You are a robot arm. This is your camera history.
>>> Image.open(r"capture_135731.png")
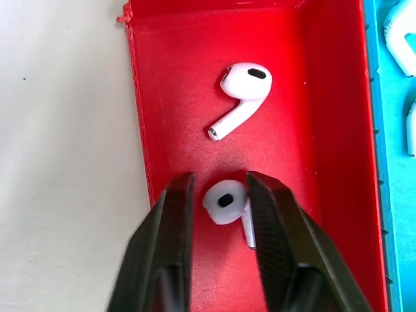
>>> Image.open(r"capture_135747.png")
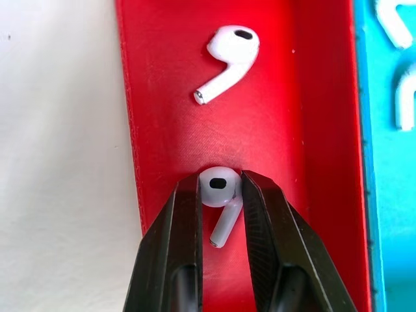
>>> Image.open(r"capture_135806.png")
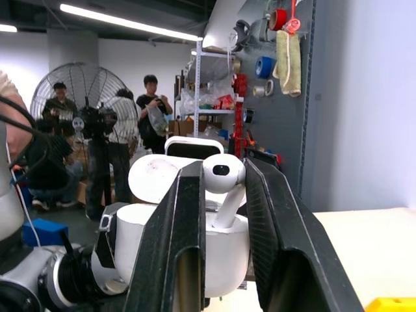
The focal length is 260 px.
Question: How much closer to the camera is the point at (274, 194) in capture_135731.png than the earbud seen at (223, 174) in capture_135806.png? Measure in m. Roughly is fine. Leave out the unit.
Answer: 0.02

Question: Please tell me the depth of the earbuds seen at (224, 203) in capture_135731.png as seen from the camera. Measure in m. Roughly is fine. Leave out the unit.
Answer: 0.10

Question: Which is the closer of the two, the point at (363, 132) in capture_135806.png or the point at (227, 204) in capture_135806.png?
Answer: point at (227, 204) in capture_135806.png

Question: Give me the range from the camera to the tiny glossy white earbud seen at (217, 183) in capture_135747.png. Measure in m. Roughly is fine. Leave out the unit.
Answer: 0.10

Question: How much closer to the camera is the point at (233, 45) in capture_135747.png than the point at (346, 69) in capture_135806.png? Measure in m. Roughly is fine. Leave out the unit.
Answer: 0.89

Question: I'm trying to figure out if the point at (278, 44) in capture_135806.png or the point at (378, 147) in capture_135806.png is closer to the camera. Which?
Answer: point at (378, 147) in capture_135806.png

